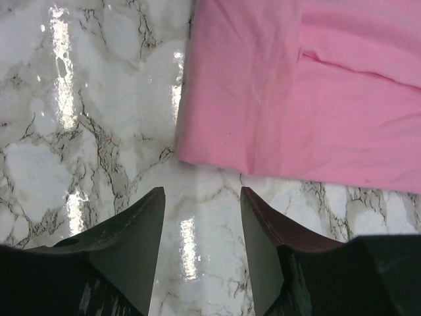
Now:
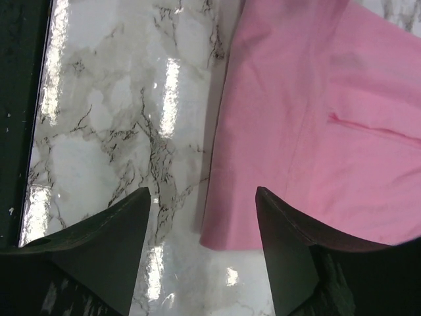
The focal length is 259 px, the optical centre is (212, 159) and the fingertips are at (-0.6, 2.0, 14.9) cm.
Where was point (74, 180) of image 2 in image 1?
[31, 181]
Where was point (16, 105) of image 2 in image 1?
out of view
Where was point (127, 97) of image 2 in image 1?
[66, 100]
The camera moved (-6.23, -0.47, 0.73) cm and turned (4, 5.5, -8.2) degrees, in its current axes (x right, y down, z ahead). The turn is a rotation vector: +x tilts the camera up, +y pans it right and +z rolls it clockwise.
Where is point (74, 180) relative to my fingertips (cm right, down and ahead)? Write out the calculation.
Match in image 1: (31, 181)
Lens distortion: small
With the camera's turn undone = (31, 181) rotated by (-4, -5.5, 8.2) degrees = (-13, 172)
Shift in x = -13 - 74 = -87 px
Pixels from centre = -13 - 212 = -225 px
Depth = (focal length · move right - pixels from centre · move ahead) / shift = (259 · (-6.23) - (-225) · 0.73) / (-87) = (-1613.57 - (-164.25)) / (-87) = -1449.32 / (-87) = 16.7 cm
Right of the camera = (x - centre x) · depth / focal length = (74 - 212) · 16.7 / 259 = -8.9 cm
Down from the camera = (y - centre y) · depth / focal length = (180 - 159) · 16.7 / 259 = 1.4 cm
From the fingertips = (right, down, depth) - fingertips = (-8.9, 1.4, 16.7) - (-0.6, 2.0, 14.9) = (-8.3, -0.6, 1.8) cm
Between the fingers? no
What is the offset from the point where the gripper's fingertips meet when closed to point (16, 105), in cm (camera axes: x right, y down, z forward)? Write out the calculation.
Match in image 1: out of view, so can't triangulate
Depth by eye ≈ 15.4 cm
Right of the camera ≈ -11.8 cm
Down from the camera ≈ -3.3 cm
From the fingertips = (right, down, depth) - fingertips = (-11.8, -3.3, 15.4) - (-0.6, 2.0, 14.9) = (-11.2, -5.3, 0.5) cm
Between the fingers? no
